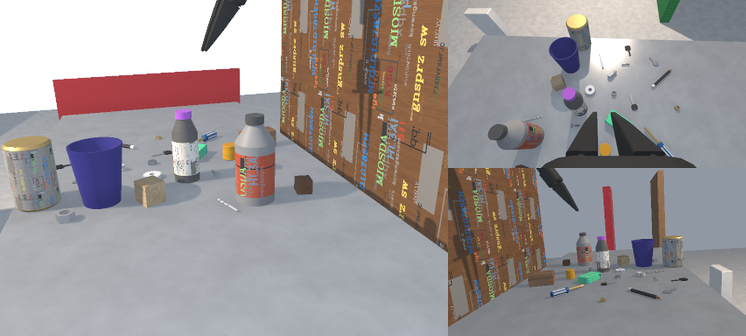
Query: Is the nut seen at (614, 91) nearer than 24 centimetres to the camera or not?
Result: Nope.
Query: For the screwdriver seen at (660, 145) and the gear seen at (591, 92), whose distance to the camera is larger? Answer in a sentence.
Result: From the camera's viewpoint, the farther of the screwdriver seen at (660, 145) and the gear seen at (591, 92) is the gear.
Query: Out of the bottle seen at (574, 101) and the key seen at (633, 105), which is closer in? Answer in a sentence.
Result: Between the bottle seen at (574, 101) and the key seen at (633, 105), the one closer to the camera is the bottle.
Query: Tell me the distance from the viewpoint to pixel (720, 5). Answer in a sentence.
Result: From the viewpoint of this photo, pixel (720, 5) is 158.7 centimetres away.
Query: the bolt seen at (572, 125) further from lens than pixel (451, 85)
Result: Nope.
Query: Has pixel (665, 103) got more than 17 centimetres of space between it and the camera?
Result: Yep.
Query: Measure the cylinder seen at (604, 149) to the key seen at (633, 105), straight line. Answer in a sentence.
Result: The distance separating the cylinder seen at (604, 149) and the key seen at (633, 105) is roughly 15.3 centimetres.
